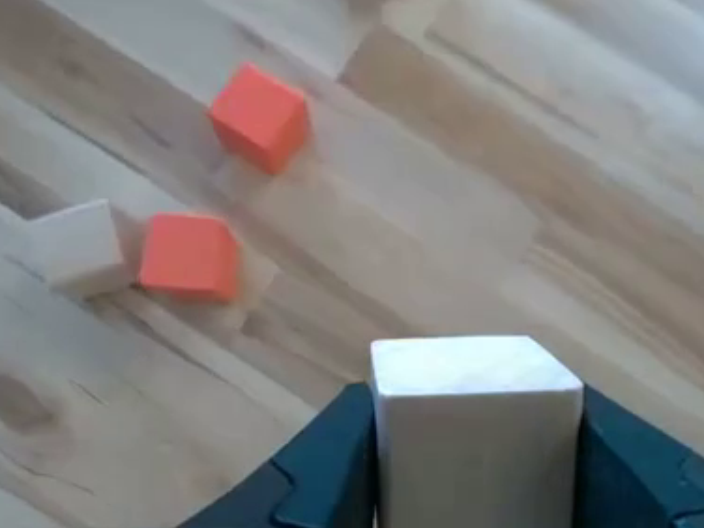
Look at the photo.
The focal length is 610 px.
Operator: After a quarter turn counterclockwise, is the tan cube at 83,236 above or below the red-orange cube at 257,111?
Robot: Below
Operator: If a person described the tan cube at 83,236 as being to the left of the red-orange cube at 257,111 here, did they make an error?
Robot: No
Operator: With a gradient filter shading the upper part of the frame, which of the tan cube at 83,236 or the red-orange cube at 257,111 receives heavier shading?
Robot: The red-orange cube
